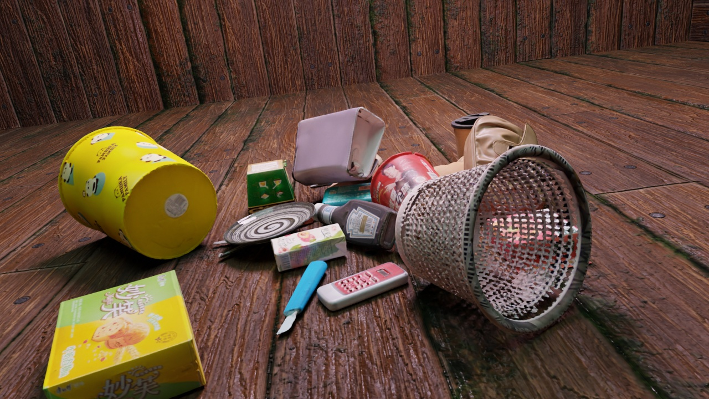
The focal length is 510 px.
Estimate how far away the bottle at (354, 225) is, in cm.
92.0
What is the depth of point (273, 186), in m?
1.05
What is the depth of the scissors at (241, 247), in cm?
97.6
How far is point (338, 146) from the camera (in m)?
1.02
